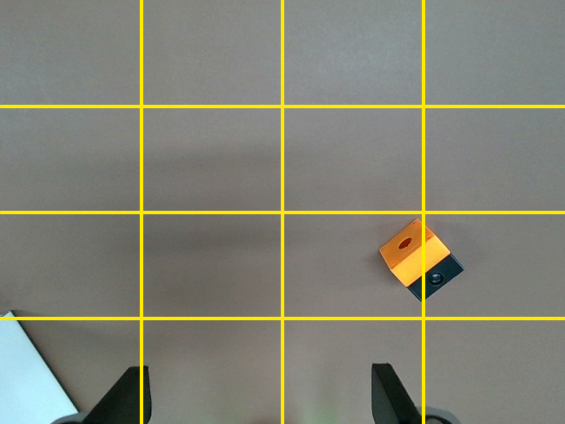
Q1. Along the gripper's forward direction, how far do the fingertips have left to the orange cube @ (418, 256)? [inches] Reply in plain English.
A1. Measured along the approach axis, the fingertips are short of the orange cube @ (418, 256) by 12.3 inches.

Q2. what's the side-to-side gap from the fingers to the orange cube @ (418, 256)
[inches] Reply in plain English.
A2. Compared with the fingertips, the orange cube @ (418, 256) sits off to the side by 7.1 inches to the right.

